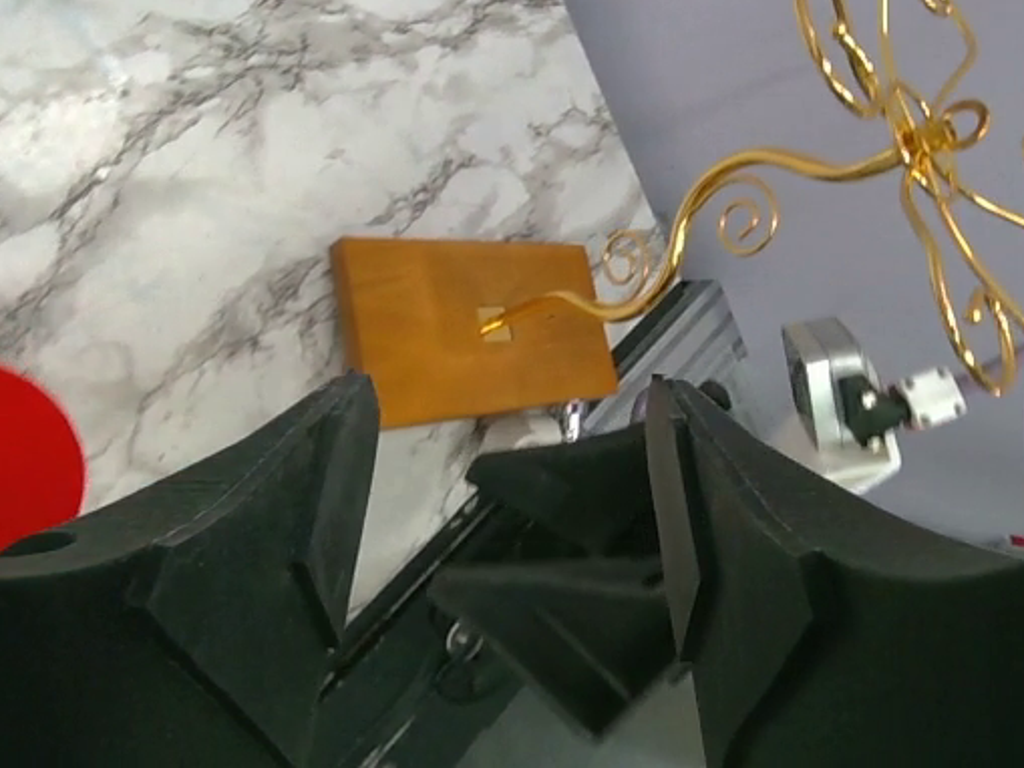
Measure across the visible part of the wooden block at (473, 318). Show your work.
Actual size ~ 12.0 cm
Endpoints: (464, 241), (485, 415)
Size in pixels = sqrt((485 - 464)**2 + (415 - 241)**2) = 175 px
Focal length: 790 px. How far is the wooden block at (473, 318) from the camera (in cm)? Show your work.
Distance = focal length * actual size / size in pixels = 790 * 12.0 / 175 = 54.2 cm
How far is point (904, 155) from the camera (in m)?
0.313
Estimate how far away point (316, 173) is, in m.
0.498
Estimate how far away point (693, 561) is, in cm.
10.7
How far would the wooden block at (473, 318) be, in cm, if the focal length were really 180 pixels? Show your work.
Distance = focal length * actual size / size in pixels = 180 * 12.0 / 175 = 12.3 cm
